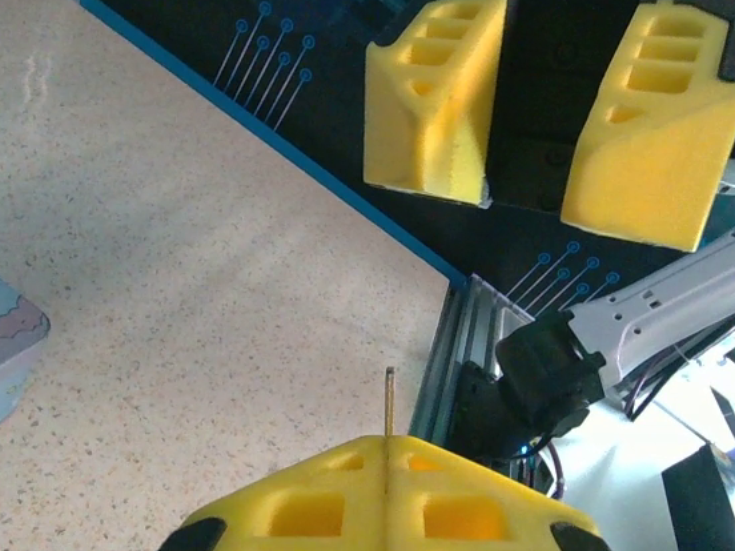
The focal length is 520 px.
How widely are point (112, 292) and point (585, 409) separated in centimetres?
38.7

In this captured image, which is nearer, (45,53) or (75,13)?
(45,53)

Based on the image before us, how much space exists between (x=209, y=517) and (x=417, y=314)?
21.99 inches

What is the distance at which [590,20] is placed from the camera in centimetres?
14.3

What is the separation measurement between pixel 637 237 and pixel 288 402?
35.4 cm

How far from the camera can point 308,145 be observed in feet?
2.511

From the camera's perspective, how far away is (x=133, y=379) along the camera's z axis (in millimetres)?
357

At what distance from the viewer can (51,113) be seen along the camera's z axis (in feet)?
1.655

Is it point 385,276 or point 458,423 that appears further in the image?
point 385,276

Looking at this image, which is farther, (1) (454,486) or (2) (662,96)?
(2) (662,96)

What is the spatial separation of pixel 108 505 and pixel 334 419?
0.182 m

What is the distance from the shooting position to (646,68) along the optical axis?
10.3cm

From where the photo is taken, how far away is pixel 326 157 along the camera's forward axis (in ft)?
2.508

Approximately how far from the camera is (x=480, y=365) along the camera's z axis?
24.15 inches

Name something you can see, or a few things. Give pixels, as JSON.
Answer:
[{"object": "thin dark metal key", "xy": [389, 402]}]

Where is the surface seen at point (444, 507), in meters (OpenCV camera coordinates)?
(0.010, 0.032, 0.070)

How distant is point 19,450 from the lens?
0.289 m

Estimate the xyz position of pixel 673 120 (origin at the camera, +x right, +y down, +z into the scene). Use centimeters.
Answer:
(5.4, -2.8, 9.0)
